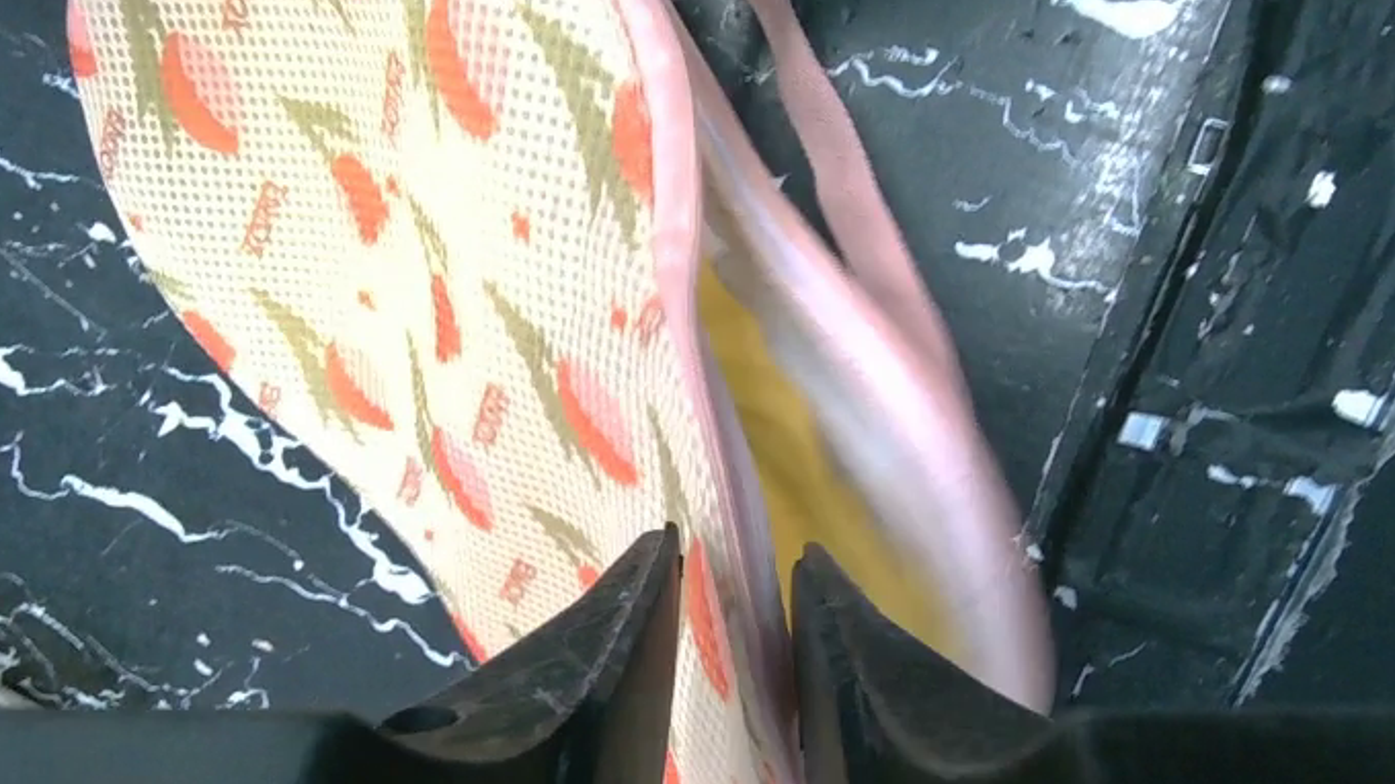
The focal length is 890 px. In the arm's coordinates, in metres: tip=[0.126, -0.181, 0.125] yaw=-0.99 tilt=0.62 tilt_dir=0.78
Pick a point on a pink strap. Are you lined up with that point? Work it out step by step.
Pink strap: at (846, 189)
Going straight down, the gripper lands at: (731, 551)
Offset right in the picture ≈ 0.014 m
Offset up in the picture ≈ 0.059 m
Picture right, in the arm's axes = (cos(yaw), sin(yaw)) = (cos(-0.99), sin(-0.99)) = (0.549, -0.836)
Picture up, in the arm's axes = (-sin(yaw), cos(yaw)) = (0.836, 0.549)
Move = offset right × picture right + offset up × picture up = 0.014 × (0.549, -0.836) + 0.059 × (0.836, 0.549) = (0.057, 0.021) m
Goal = tip + move = (0.126, -0.181) + (0.057, 0.021) = (0.183, -0.160) m
Distance to move = √(0.057² + 0.021²) = 0.061 m
Lined up (within 0.02 m)? 0.061 ≥ 0.02, so no
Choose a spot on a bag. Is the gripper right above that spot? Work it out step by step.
Bag: at (429, 200)
Going straight down, the gripper lands at: (731, 551)
Offset right in the picture ≈ -0.078 m
Offset up in the picture ≈ 0.057 m
Picture right, in the arm's axes = (cos(yaw), sin(yaw)) = (cos(-0.99), sin(-0.99)) = (0.549, -0.836)
Picture up, in the arm's axes = (-sin(yaw), cos(yaw)) = (0.836, 0.549)
Move = offset right × picture right + offset up × picture up = -0.078 × (0.549, -0.836) + 0.057 × (0.836, 0.549) = (0.005, 0.097) m
Goal = tip + move = (0.126, -0.181) + (0.005, 0.097) = (0.131, -0.084) m
Distance to move = √(0.005² + 0.097²) = 0.097 m
Lined up (within 0.02 m)? 0.097 ≥ 0.02, so no
